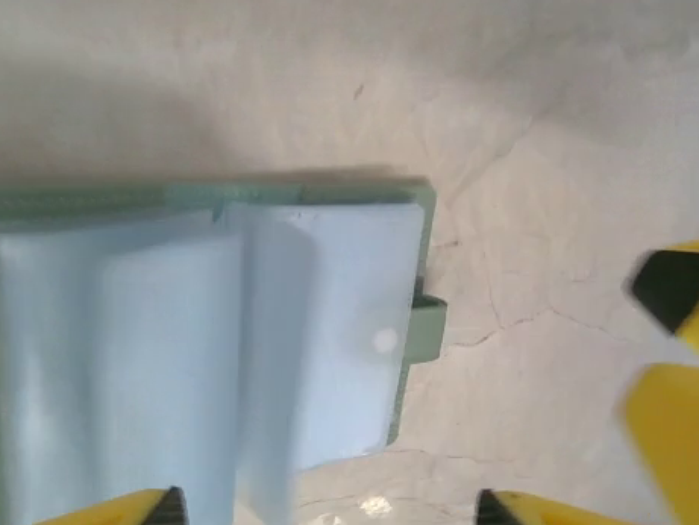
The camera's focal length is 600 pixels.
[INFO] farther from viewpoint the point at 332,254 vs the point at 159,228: the point at 332,254
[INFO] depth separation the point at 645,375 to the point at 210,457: 5.9cm
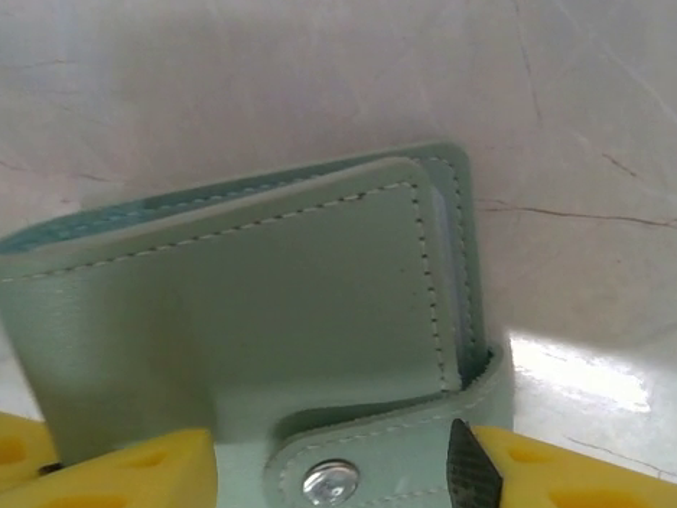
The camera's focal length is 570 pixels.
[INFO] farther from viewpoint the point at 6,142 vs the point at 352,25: the point at 6,142
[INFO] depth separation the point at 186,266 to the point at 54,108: 4.1cm
